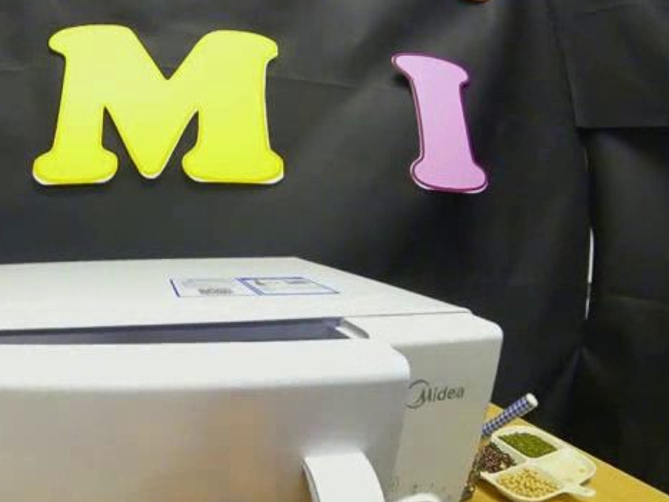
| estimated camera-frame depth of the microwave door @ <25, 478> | 97 mm |
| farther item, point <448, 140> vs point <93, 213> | point <448, 140> |
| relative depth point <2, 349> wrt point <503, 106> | -701 mm |
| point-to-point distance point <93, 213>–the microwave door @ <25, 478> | 511 mm |
